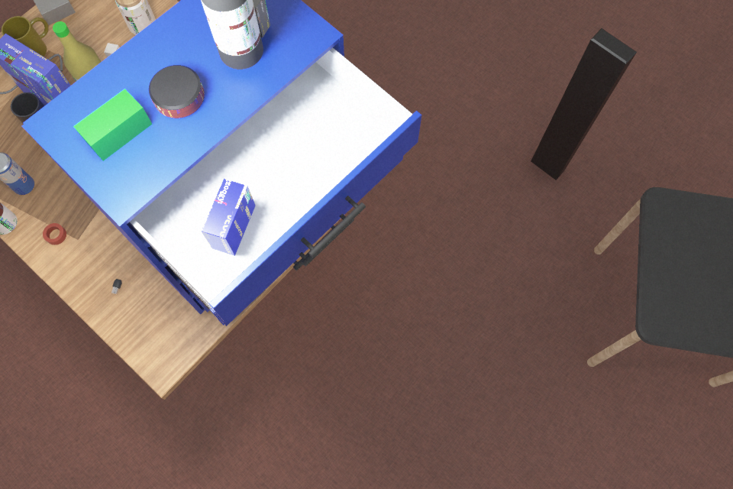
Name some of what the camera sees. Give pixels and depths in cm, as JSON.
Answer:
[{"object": "block", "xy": [113, 124], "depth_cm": 109.0}, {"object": "mug", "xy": [27, 33], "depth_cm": 176.9}]

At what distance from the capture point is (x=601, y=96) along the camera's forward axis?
6.316 ft

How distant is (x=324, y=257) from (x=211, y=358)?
19.24 inches

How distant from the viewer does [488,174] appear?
7.971 feet

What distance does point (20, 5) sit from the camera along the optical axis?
2.67 m

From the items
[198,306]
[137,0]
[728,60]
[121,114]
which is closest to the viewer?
[121,114]

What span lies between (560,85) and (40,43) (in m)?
1.72

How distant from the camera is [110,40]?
1877 millimetres

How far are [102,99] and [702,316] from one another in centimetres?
150.3

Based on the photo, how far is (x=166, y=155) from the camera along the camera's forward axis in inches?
44.57

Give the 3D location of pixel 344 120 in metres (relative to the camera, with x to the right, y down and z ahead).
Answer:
(-0.040, -0.227, 1.277)

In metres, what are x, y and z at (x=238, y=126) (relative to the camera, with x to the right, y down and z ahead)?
(-0.212, -0.195, 1.156)

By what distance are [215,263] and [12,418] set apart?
1.37m

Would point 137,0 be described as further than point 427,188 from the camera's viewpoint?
No

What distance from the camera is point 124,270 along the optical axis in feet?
5.44

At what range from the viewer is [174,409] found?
215.9 cm

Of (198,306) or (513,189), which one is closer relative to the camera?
(198,306)

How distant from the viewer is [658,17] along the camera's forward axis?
104.44 inches
